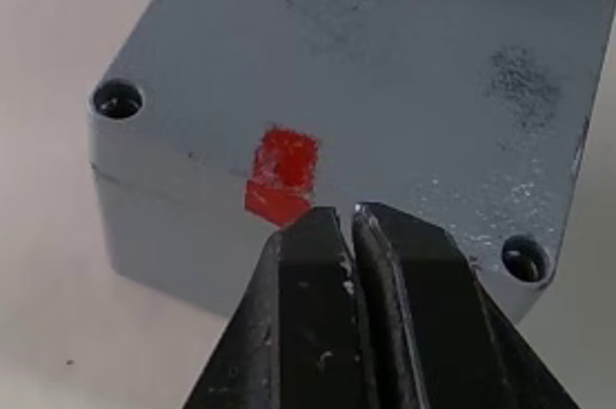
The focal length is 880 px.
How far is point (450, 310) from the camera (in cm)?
7.2
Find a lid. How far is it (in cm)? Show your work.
Position in the image: (363, 45)
Edges: (147, 7), (584, 135)
Span in the image = √((584 − 147)² + (135 − 7)²) = 455 px
Actual span ≈ 7.4 cm
Distance = focal length × actual span / span in the image = 880 × 7.4 / 455 = 14.3 cm
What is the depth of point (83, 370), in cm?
17.1
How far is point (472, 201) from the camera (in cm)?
13.1
